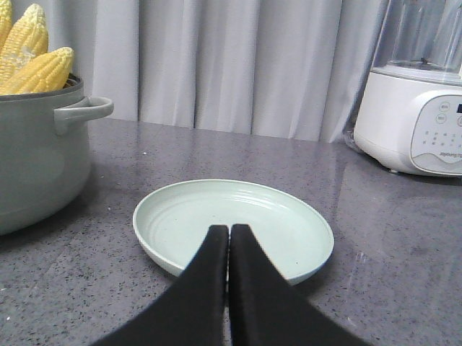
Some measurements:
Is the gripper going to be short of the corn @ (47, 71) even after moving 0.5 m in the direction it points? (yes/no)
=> no
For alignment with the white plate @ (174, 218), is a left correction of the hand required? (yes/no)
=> yes
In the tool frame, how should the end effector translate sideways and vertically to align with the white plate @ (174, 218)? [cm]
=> left by 5.9 cm, down by 12.6 cm
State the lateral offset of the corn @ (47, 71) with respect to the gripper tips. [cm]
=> left by 19.0 cm
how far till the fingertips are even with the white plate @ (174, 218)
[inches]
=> 9.4 in
